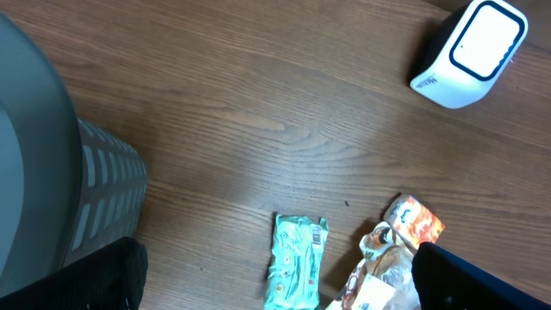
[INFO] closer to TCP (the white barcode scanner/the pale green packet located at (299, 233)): The pale green packet
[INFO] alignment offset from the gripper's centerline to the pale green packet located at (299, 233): Right by 1.2 inches; down by 7.2 inches
